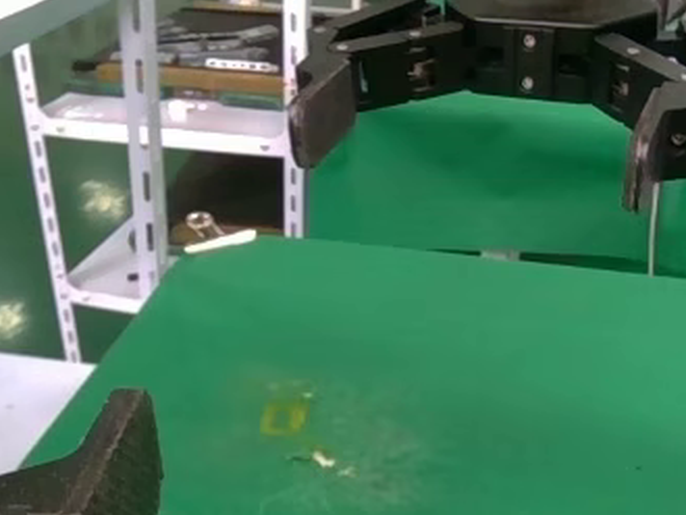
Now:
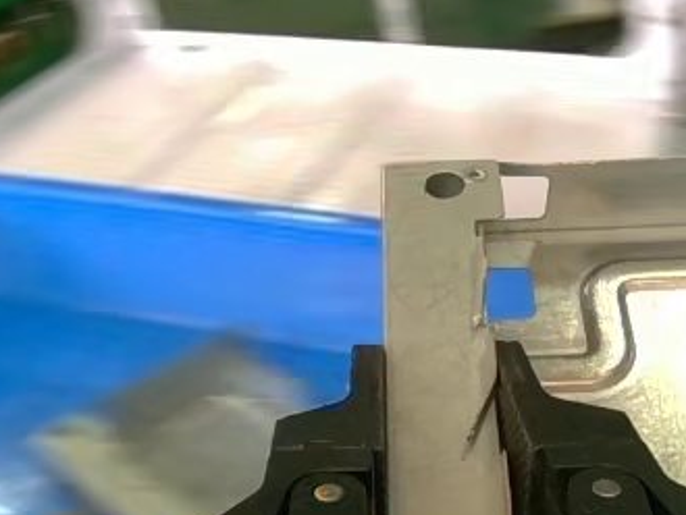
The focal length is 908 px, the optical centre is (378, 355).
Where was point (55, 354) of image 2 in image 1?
out of view
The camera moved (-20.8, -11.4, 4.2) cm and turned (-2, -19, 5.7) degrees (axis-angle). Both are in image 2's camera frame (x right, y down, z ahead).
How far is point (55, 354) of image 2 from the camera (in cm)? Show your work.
In image 1: out of view, so can't triangulate
Depth ≈ 45.6 cm
